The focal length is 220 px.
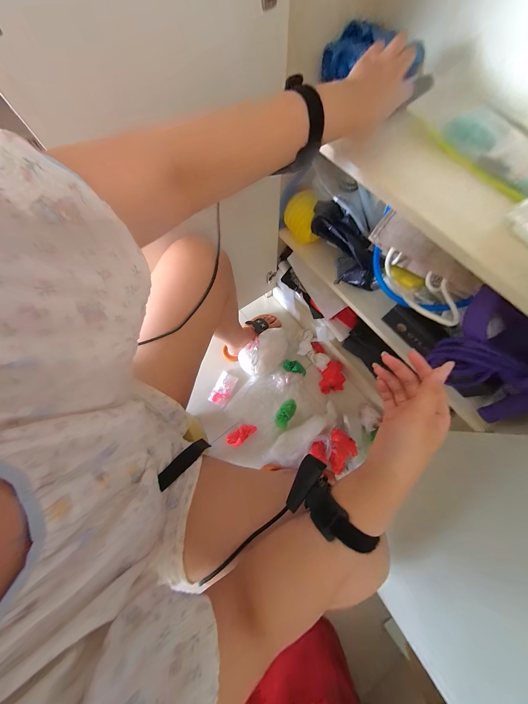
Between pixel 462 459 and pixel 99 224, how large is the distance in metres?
0.763

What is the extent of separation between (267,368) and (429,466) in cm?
52.0

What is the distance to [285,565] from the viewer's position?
0.843ft

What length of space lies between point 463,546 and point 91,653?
51.6 cm

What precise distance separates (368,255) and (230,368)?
0.616 meters

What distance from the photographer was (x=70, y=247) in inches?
6.66

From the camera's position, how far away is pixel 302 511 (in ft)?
0.963

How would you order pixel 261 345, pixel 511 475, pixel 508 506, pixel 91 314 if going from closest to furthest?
pixel 91 314 → pixel 508 506 → pixel 511 475 → pixel 261 345

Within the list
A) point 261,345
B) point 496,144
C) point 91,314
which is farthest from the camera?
point 261,345

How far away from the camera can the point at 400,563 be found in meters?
0.374

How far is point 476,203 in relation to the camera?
31.6 centimetres

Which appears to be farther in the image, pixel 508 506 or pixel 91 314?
pixel 508 506

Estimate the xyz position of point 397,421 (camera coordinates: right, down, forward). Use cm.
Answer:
(15.0, 7.8, 25.1)

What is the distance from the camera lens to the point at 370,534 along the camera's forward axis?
23.0cm

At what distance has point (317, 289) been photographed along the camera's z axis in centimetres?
69.5

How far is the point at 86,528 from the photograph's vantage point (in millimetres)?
218

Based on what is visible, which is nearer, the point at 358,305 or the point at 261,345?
the point at 358,305

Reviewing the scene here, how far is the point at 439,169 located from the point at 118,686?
66.2 cm

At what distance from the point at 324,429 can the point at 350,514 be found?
55.8 centimetres

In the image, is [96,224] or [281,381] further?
[281,381]

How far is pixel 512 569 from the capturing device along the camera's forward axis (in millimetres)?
326

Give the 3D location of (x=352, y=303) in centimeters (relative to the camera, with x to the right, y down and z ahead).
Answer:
(22.7, -12.4, 57.6)

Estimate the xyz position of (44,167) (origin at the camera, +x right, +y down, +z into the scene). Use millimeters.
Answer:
(-140, -118, 143)
